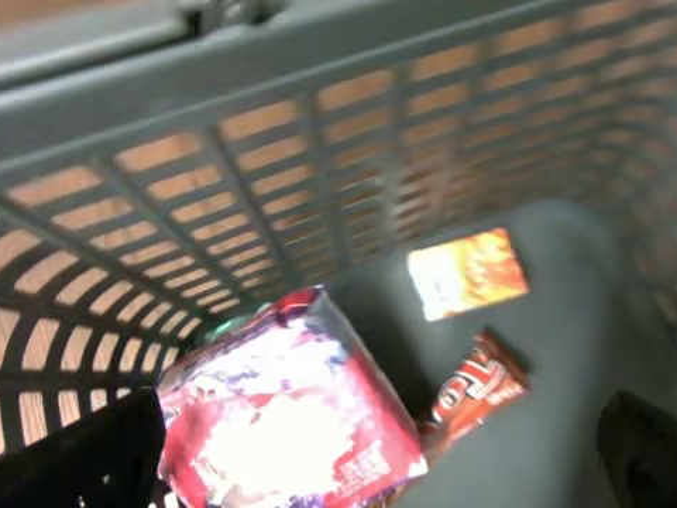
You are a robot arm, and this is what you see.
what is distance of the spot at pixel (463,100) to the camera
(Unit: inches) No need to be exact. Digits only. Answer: 8
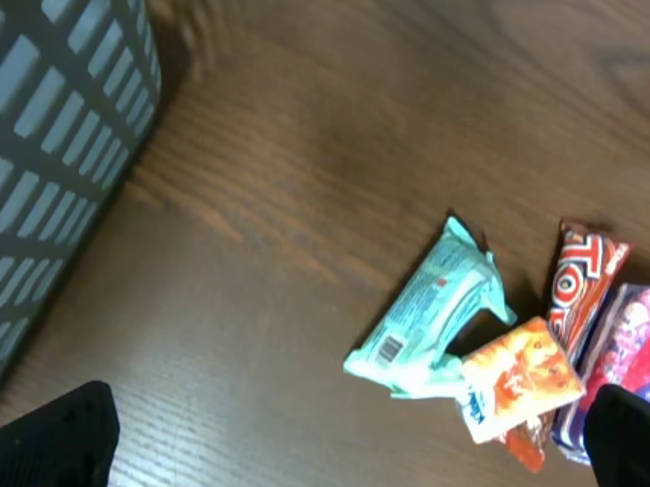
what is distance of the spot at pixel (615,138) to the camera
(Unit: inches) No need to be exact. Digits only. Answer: 15
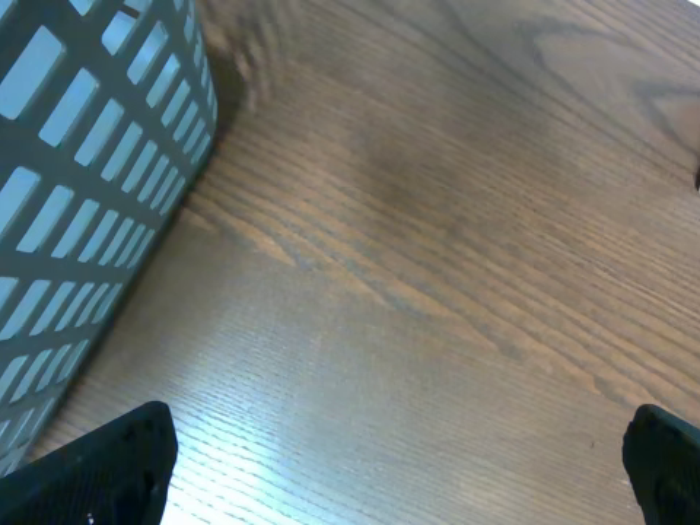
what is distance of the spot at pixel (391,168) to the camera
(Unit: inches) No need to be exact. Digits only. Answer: 14
